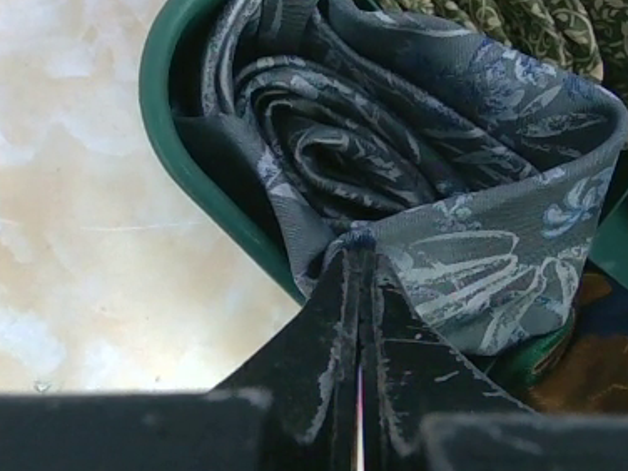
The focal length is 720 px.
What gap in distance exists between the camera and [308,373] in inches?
3.46

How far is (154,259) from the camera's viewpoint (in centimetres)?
22.6

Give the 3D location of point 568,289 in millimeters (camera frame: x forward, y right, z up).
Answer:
(166, 60, -13)

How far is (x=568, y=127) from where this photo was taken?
0.16m

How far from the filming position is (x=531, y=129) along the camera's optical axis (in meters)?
0.16

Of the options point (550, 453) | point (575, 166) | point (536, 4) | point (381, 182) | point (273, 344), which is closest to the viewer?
point (550, 453)

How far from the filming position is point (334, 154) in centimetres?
16.9

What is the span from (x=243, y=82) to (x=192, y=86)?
1.1 cm

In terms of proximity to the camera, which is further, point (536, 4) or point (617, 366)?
point (536, 4)

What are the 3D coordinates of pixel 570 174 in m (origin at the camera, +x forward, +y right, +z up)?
(0.147, 0.054, 0.013)

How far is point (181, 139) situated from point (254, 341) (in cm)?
9.7

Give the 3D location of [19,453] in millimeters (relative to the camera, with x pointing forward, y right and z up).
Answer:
(33, -13, -9)

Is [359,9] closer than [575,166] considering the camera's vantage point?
No

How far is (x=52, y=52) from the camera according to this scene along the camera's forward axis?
213mm

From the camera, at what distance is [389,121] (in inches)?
6.58

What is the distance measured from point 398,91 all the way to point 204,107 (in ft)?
0.15

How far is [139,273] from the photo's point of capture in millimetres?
225

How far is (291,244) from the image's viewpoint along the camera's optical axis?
0.506 feet

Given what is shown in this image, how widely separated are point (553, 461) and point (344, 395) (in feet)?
0.17

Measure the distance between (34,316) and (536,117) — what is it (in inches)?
6.01

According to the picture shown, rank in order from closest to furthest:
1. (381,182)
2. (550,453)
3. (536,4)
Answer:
(550,453)
(381,182)
(536,4)

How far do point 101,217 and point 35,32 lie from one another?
57 millimetres
